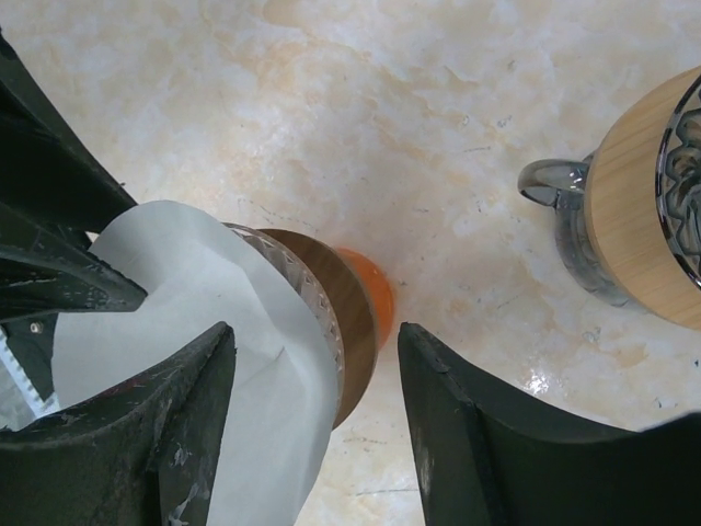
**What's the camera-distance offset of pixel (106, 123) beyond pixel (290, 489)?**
25.3 cm

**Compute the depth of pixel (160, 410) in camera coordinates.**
8.1 cm

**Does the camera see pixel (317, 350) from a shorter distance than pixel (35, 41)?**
yes

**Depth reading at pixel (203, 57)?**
37.3 cm

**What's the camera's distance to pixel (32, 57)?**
40.6 cm

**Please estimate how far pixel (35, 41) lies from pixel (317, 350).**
44.3 cm

